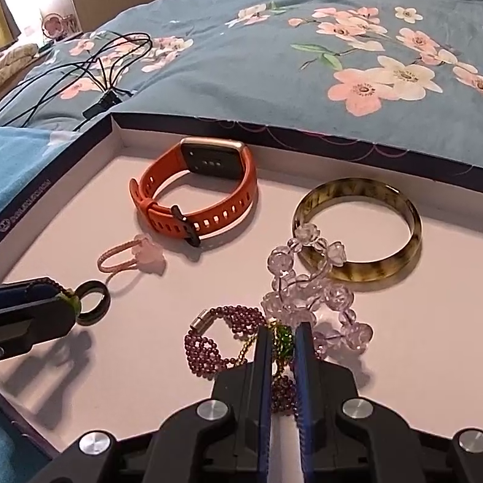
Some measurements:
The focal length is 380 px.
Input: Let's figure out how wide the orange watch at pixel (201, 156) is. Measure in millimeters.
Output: Approximately 65 mm.
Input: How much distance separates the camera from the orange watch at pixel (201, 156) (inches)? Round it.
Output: Close to 8 in.
